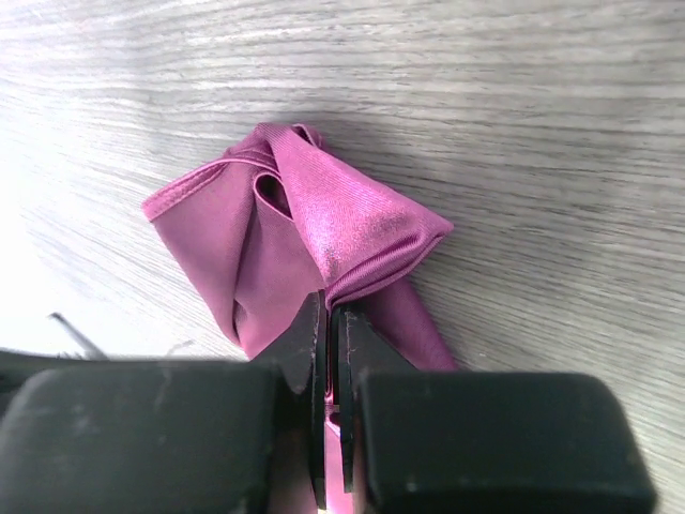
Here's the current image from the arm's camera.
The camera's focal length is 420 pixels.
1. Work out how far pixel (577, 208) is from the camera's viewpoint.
101 millimeters
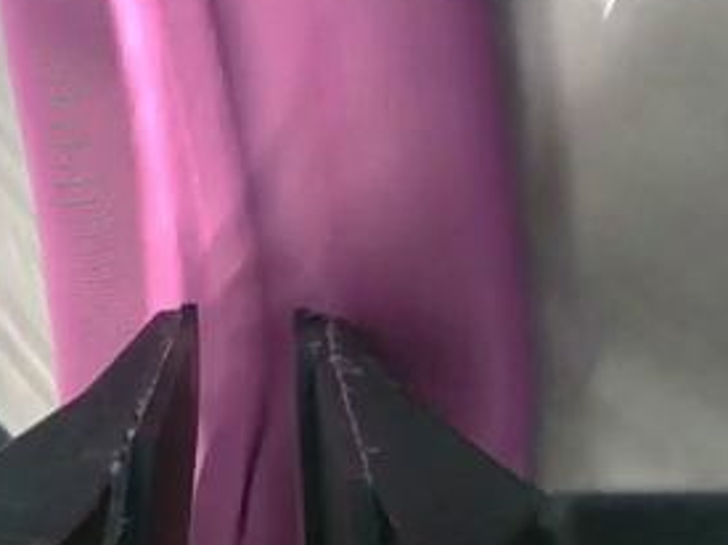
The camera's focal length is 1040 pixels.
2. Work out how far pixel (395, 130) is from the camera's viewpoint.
138 millimeters
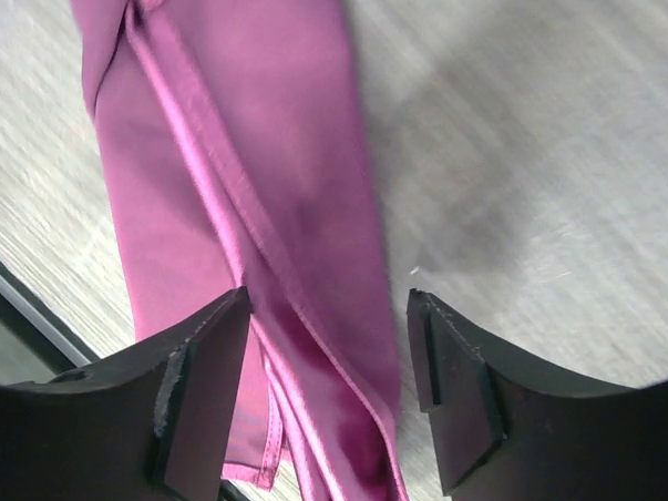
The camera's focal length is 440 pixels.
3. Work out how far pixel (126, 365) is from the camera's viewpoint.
80 millimeters
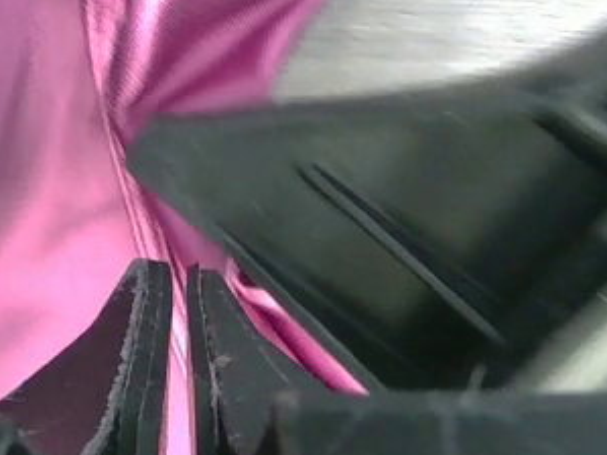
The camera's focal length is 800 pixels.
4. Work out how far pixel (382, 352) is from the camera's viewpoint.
158 millimeters
